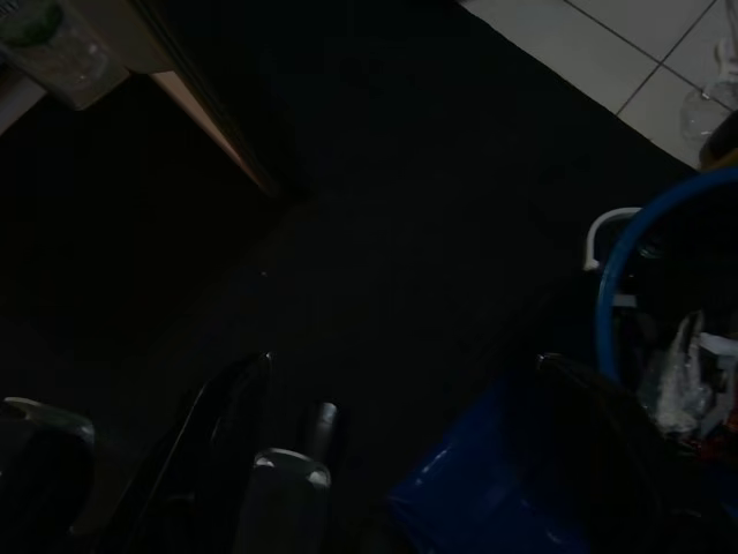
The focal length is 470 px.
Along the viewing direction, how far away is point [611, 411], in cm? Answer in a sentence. From where the picture was taken, point [611, 411] is about 8.1 centimeters away.
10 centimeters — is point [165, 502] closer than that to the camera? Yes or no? Yes
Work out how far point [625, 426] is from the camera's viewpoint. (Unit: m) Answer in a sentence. In this image, the depth of point [625, 426] is roughly 0.078 meters.
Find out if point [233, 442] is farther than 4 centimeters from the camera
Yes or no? Yes
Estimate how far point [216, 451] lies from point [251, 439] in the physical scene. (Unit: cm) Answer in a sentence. From point [251, 439] to point [216, 451] it is 1.9 centimeters.
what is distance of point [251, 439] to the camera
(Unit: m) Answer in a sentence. Looking through the camera, point [251, 439] is about 0.093 meters away.
